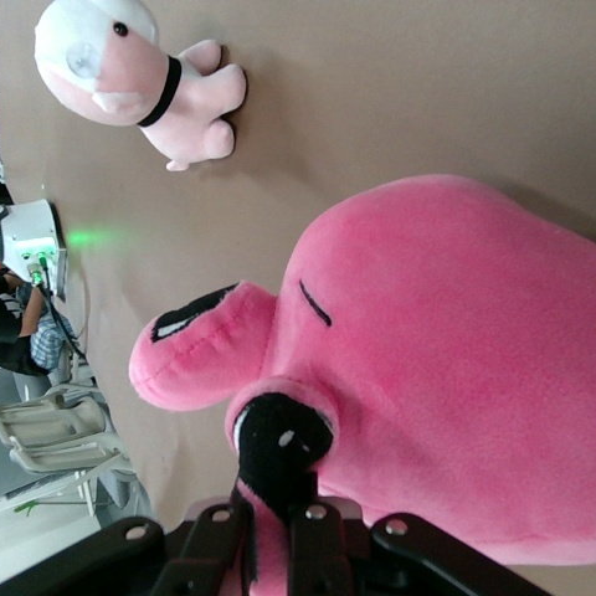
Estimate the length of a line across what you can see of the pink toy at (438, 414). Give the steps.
Real size ≈ 14.7 cm
Edge pixels: (321, 216), (526, 563)
Size in pixels = sqrt((526 - 321)^2 + (563 - 216)^2) = 403 px
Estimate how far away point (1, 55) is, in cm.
131.7
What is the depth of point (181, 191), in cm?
61.1
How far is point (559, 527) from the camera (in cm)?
16.0
